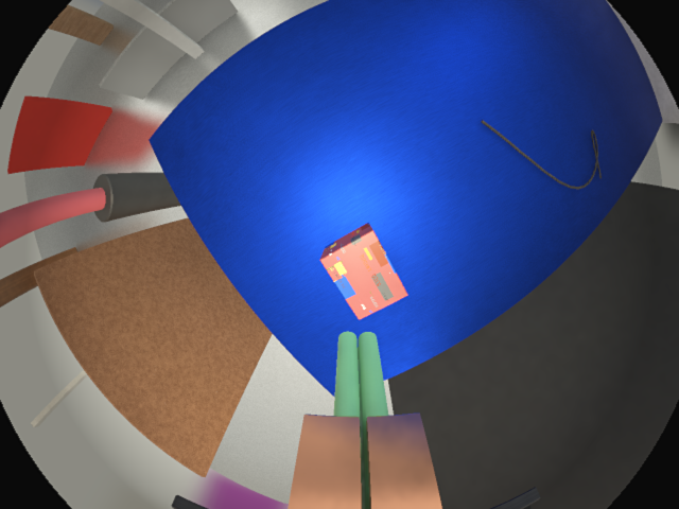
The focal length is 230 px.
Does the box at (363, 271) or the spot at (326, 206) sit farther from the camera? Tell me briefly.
That would be the spot at (326, 206).

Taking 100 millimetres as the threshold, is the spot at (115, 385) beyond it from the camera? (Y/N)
Y

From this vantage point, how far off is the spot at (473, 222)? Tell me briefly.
Approximately 257 millimetres.

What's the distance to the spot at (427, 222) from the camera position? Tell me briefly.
I'd estimate 261 millimetres.

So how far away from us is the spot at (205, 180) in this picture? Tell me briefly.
Close to 256 millimetres.

